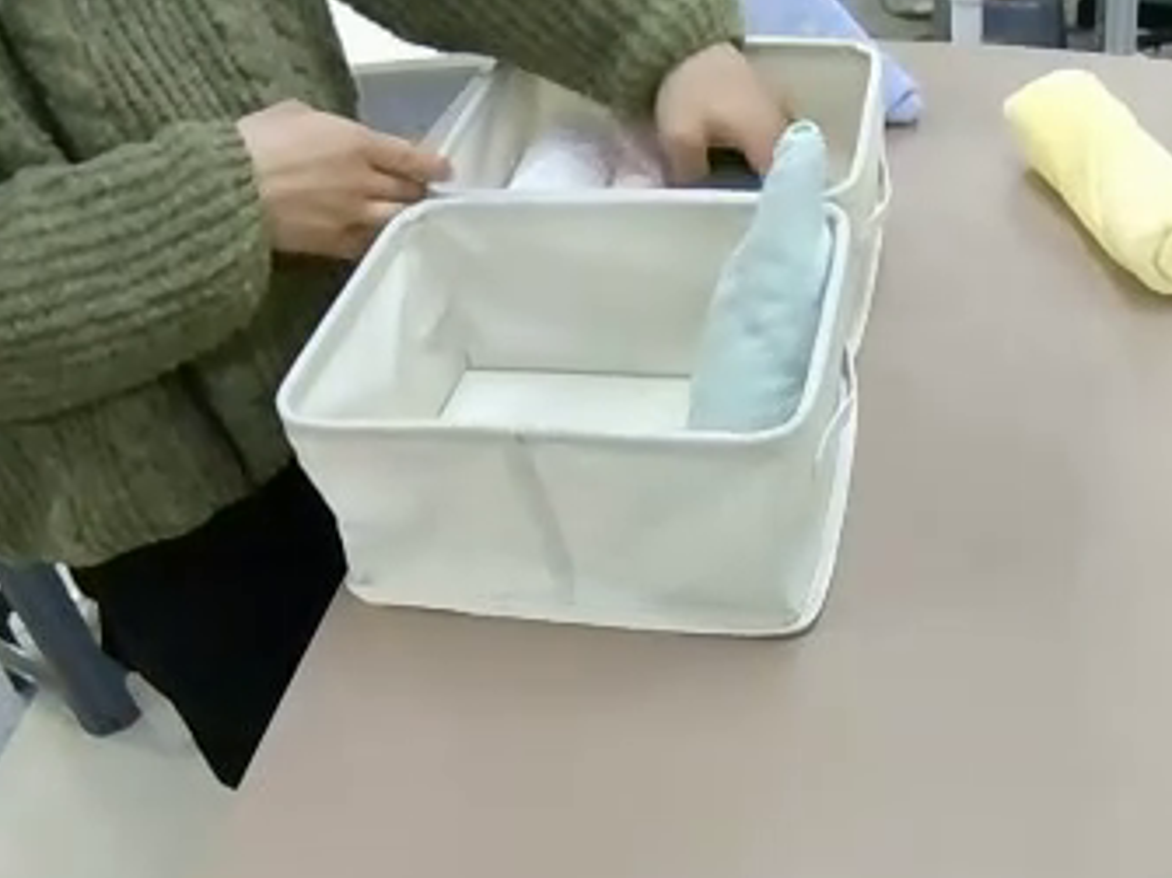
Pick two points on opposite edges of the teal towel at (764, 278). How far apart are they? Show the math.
True size ≈ 5.4 cm
Opposite edges: (721, 269), (820, 291)
Size in pixels = sqrt((820 - 721)^2 + (291 - 269)^2) = 101 px
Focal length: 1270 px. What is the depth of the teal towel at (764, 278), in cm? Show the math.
Distance from the camera = focal length * true size / size in pixels = 1270 * 5.4 / 101 = 67.9 cm
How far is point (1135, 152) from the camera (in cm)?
82.5
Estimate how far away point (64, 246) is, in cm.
52.3
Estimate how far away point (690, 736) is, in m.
0.642
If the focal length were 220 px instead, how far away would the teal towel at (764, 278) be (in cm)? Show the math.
Distance from the camera = focal length * true size / size in pixels = 220 * 5.4 / 101 = 11.8 cm
